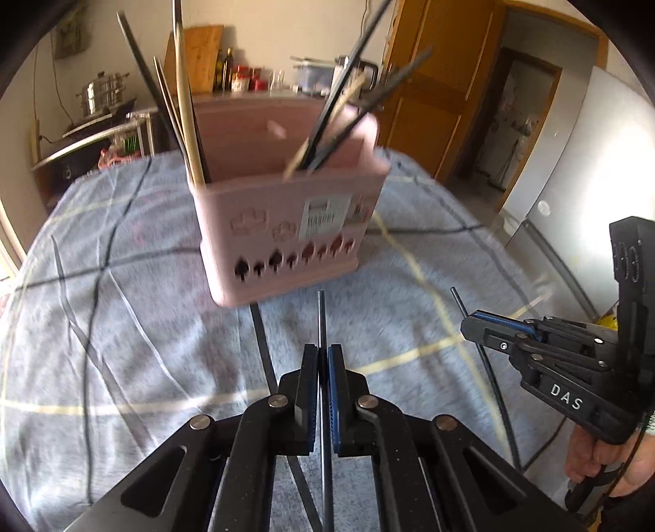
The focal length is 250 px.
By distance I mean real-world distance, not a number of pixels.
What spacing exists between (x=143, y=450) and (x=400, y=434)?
0.167m

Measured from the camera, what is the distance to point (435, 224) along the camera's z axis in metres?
0.336

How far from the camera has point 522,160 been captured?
1.772 metres

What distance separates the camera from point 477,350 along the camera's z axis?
207 mm

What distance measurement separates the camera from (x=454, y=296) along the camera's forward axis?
0.804ft

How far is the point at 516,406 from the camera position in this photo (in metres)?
0.171

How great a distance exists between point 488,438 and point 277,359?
19.1 cm

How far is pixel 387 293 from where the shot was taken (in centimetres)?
23.5

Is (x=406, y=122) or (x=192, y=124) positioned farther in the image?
(x=406, y=122)

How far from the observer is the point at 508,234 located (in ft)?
6.469

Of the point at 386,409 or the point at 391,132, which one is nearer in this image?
the point at 386,409

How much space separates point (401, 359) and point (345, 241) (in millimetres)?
111

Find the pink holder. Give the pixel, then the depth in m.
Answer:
[282, 229], 0.171 m

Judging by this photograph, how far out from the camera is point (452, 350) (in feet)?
0.669

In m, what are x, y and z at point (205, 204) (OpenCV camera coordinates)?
(-0.068, -0.047, 0.127)

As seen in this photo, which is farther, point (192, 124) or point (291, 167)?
point (291, 167)

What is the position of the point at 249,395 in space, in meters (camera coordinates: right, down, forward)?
(-0.051, 0.074, 0.155)

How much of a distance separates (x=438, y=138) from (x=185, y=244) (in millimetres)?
1704
